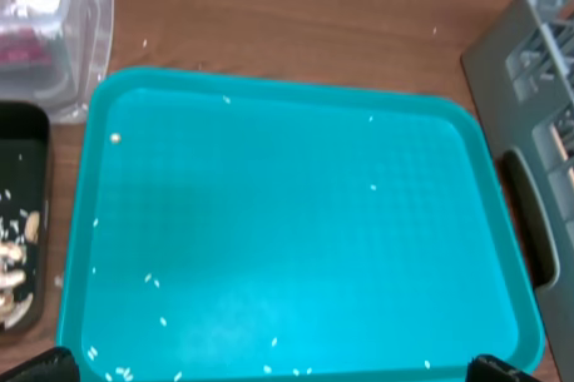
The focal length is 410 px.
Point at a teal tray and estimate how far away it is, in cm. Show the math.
Pixel: (292, 199)
Edges: (70, 240), (507, 219)
Apparent size = sqrt((507 - 70)**2 + (240 - 219)**2) = 438 px
True size ~ 41.1 cm
Distance = focal length * true size / apparent size = 410 * 41.1 / 438 = 38.5 cm
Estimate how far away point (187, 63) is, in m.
0.428
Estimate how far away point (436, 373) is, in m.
0.346
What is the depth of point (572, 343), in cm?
36.2
